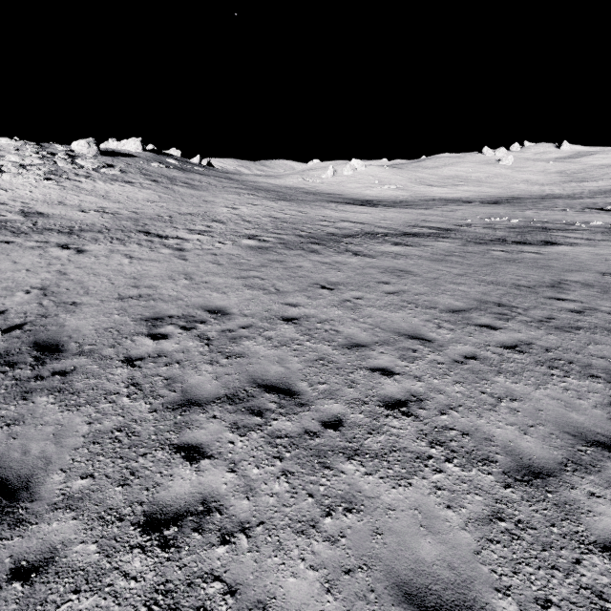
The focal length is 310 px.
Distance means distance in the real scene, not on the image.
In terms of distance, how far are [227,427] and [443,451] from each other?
3586 mm

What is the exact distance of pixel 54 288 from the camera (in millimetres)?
10883

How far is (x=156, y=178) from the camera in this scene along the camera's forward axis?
38875mm

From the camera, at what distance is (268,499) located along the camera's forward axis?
4.15 metres

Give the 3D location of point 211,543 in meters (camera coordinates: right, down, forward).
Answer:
(-1.12, 2.85, 3.65)

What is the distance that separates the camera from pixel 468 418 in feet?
18.2

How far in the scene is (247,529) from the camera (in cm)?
381

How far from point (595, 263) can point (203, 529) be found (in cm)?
1940

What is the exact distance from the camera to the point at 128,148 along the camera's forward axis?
5803cm

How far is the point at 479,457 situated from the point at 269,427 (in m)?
3.41

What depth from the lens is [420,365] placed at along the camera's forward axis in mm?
7020

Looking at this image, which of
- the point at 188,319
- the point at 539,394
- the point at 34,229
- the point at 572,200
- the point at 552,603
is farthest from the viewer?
the point at 572,200

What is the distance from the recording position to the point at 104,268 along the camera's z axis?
12.9 m

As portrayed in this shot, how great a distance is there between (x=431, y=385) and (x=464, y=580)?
135 inches

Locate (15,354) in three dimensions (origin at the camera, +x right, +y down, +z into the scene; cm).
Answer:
(-678, 115, 715)

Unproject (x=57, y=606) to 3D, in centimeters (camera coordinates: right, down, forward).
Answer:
(-252, 307, 311)

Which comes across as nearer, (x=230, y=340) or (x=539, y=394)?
(x=539, y=394)

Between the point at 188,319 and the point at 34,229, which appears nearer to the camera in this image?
the point at 188,319

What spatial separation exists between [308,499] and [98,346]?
6.38 metres

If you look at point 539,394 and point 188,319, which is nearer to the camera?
point 539,394

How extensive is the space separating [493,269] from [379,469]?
12328 mm

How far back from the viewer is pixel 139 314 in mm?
9164

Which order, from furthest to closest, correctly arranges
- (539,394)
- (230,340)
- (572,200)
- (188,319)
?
(572,200) → (188,319) → (230,340) → (539,394)
